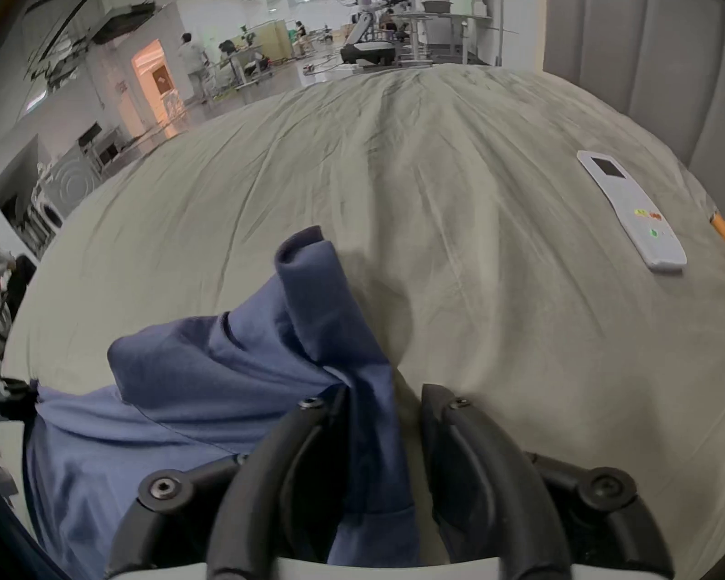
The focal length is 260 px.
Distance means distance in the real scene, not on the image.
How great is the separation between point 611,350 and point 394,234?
5.71 inches

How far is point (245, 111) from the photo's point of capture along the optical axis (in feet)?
1.405

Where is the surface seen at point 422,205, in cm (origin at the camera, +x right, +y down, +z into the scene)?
(4.0, -5.7, 16.5)

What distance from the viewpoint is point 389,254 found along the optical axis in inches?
5.82

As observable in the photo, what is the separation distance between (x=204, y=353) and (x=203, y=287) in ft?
0.186

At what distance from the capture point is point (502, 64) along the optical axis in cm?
177.9

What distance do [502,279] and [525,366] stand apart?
0.049m

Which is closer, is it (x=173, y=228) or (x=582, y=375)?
(x=582, y=375)

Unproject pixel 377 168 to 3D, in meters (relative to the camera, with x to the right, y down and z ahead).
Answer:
(0.011, -0.100, 0.199)

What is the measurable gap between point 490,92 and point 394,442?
0.456 meters

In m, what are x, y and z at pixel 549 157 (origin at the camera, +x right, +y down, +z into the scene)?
(0.174, -0.125, 0.178)

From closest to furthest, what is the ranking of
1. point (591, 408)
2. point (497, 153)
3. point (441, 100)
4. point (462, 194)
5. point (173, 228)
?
point (591, 408), point (462, 194), point (497, 153), point (173, 228), point (441, 100)

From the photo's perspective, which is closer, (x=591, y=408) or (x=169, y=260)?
(x=591, y=408)

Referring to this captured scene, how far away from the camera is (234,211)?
205 millimetres

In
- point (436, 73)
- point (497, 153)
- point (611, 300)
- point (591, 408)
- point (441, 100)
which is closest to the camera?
point (591, 408)

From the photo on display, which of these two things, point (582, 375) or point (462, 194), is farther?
point (462, 194)

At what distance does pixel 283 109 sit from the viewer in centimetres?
36.3

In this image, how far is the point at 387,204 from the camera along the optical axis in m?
0.172

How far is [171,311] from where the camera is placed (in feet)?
0.517

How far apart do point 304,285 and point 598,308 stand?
0.156m

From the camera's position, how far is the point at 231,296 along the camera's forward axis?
153 millimetres

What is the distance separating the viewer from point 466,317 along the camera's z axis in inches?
4.67

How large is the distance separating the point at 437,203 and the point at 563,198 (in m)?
0.103
